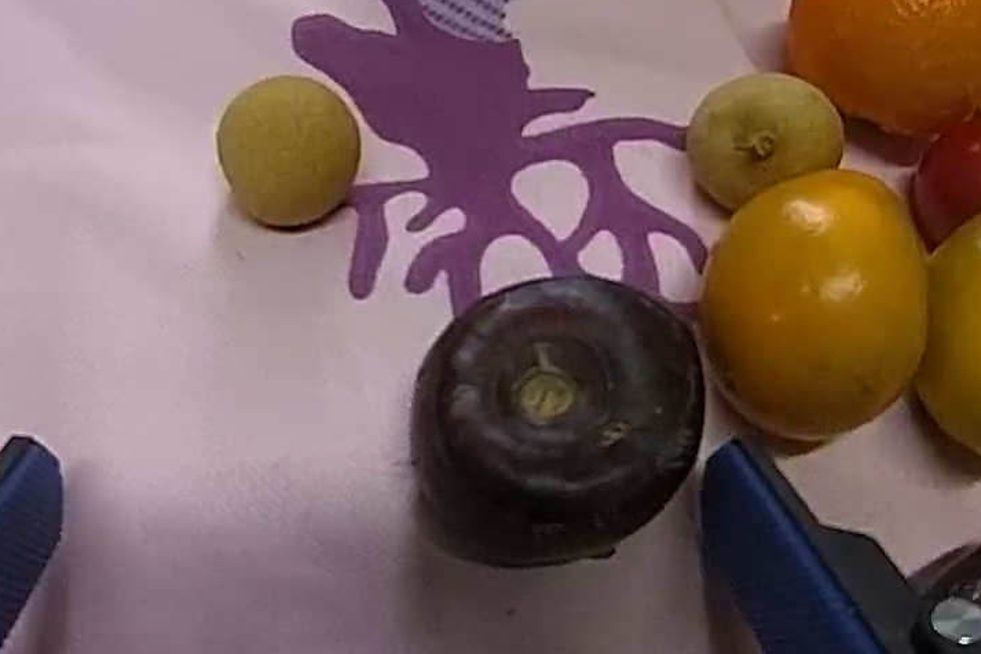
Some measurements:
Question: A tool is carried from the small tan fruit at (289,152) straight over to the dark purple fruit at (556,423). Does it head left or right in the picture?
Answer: right

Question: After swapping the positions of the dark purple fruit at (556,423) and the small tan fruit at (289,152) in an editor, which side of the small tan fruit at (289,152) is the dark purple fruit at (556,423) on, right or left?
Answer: left

